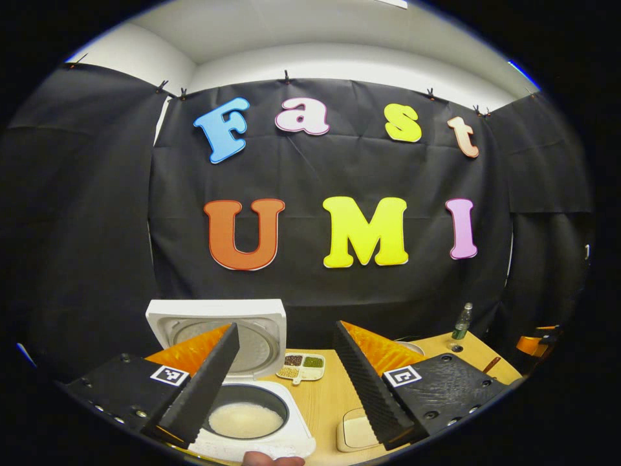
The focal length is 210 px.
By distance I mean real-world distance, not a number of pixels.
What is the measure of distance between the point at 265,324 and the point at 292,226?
1.642ft

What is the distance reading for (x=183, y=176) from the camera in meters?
0.700

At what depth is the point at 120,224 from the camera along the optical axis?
51.0 centimetres

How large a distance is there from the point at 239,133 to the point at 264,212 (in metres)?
0.401

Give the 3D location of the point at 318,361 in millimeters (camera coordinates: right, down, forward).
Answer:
(36, 477, 556)

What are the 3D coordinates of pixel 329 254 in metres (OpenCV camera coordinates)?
(0.070, 0.089, 0.742)

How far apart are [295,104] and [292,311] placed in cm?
95.6

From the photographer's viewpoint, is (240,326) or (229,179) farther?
(229,179)

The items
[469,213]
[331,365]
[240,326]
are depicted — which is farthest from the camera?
[469,213]

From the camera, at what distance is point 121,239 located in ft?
1.689

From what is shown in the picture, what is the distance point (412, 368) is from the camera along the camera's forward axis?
0.066 metres

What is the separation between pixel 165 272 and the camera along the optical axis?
0.684 metres

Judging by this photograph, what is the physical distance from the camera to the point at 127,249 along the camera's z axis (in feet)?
1.758

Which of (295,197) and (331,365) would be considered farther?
(295,197)

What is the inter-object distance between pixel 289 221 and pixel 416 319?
2.339 feet

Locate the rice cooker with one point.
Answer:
[246, 415]

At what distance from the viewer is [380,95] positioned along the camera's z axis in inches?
28.39

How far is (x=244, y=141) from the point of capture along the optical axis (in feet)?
2.369
